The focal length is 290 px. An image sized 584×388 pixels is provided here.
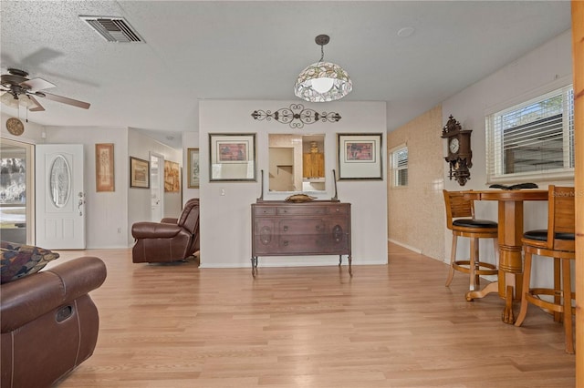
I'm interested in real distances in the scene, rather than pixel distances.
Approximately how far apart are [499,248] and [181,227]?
3928 mm

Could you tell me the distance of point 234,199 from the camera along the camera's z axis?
4.15 m

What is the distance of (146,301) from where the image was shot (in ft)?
8.98

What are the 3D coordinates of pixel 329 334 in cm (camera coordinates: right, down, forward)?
(27, 100, 203)

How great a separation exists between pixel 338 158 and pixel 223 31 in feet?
7.78

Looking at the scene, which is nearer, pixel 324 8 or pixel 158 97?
pixel 324 8

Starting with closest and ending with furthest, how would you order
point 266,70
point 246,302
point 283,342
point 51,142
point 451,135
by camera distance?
1. point 283,342
2. point 246,302
3. point 266,70
4. point 451,135
5. point 51,142

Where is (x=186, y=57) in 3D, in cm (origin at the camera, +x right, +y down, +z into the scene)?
(-105, -136, 285)

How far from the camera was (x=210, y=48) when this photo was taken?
2670 mm

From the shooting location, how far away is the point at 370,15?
85.9 inches

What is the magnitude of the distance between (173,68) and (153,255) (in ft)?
8.59

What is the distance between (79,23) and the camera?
2.26 m

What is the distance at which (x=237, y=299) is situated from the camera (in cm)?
278

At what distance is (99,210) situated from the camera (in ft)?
18.5

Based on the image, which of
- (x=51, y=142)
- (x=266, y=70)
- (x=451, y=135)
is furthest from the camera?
(x=51, y=142)

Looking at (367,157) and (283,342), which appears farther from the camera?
(367,157)

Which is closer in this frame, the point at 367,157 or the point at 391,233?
the point at 367,157

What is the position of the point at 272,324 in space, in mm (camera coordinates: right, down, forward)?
(-151, 1011, 2209)

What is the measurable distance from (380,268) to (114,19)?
3905 millimetres

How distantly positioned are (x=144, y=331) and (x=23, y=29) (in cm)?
260

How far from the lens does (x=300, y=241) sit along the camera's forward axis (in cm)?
361

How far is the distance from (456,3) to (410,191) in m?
3.68

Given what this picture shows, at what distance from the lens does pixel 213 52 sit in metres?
2.74
